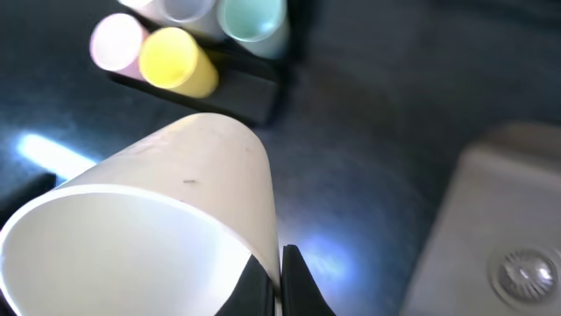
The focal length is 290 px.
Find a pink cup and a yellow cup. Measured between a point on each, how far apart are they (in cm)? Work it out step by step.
Pink cup: pixel (119, 34), depth ≈ 35.9 cm
Yellow cup: pixel (178, 69), depth ≈ 35.5 cm
Offset across the image ≈ 8.9 cm
Depth offset = 35.9 − 35.5 = 0.4 cm
Straight-line distance = √(offset across the image² + depth offset²) = √(8.9² + 0.4²) = 8.9 cm
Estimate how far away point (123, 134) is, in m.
0.448
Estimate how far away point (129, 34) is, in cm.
35.6
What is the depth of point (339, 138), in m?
0.371
